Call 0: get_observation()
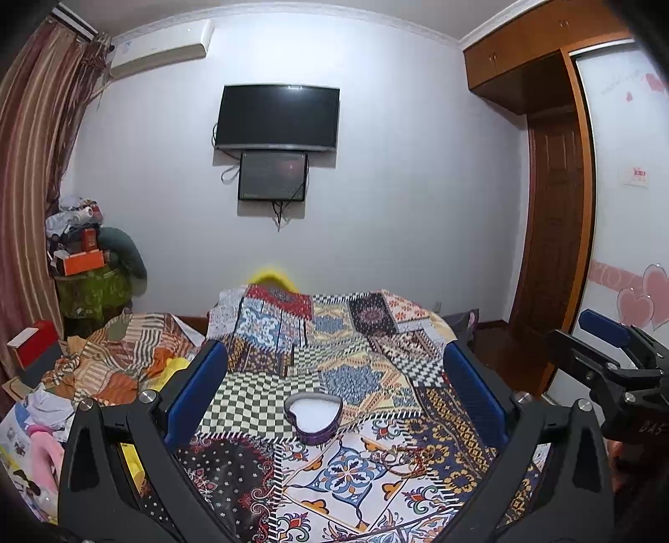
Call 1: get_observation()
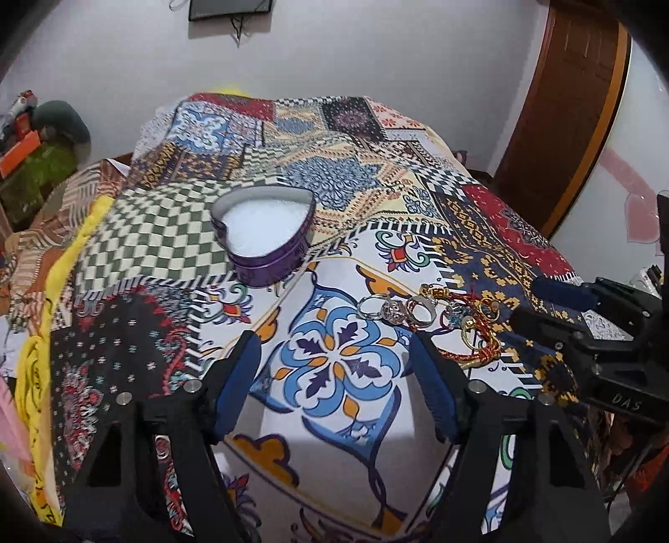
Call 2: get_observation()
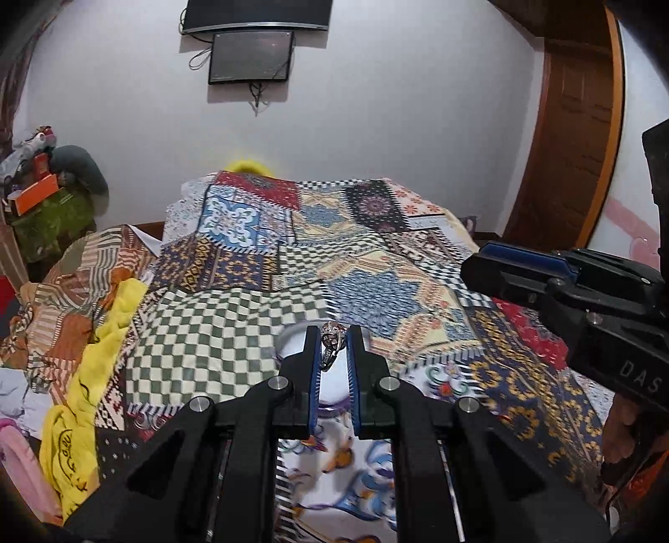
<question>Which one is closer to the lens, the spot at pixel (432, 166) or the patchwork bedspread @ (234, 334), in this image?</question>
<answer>the patchwork bedspread @ (234, 334)</answer>
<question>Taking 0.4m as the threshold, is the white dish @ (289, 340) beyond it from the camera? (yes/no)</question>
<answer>no</answer>
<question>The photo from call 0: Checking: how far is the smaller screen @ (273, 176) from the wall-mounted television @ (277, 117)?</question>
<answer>about 0.37m</answer>
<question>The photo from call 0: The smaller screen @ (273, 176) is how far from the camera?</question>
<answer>about 1.38m</answer>
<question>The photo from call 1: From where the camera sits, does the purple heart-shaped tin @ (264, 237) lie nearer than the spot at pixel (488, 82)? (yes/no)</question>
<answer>yes</answer>
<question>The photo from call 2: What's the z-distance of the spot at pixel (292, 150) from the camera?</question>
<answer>about 1.26m</answer>
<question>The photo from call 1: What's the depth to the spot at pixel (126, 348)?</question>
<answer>about 0.14m</answer>
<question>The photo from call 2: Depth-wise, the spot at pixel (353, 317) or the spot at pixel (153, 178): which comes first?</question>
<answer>the spot at pixel (353, 317)</answer>
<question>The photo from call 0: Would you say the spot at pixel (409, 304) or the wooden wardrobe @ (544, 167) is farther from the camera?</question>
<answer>the wooden wardrobe @ (544, 167)</answer>
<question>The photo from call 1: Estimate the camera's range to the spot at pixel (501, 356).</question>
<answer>about 0.13m</answer>
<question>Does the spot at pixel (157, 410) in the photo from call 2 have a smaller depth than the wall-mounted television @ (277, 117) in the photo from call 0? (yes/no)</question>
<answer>yes</answer>
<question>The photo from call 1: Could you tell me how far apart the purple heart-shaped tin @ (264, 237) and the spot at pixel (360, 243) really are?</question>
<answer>about 0.08m</answer>
